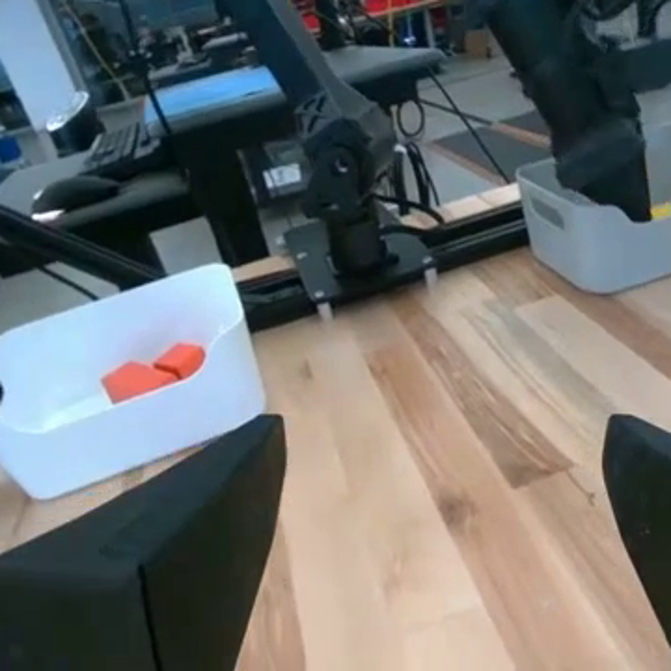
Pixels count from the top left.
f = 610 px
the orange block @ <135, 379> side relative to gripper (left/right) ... left
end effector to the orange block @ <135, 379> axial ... 34 cm
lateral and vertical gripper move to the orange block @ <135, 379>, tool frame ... 21 cm to the left, 14 cm down
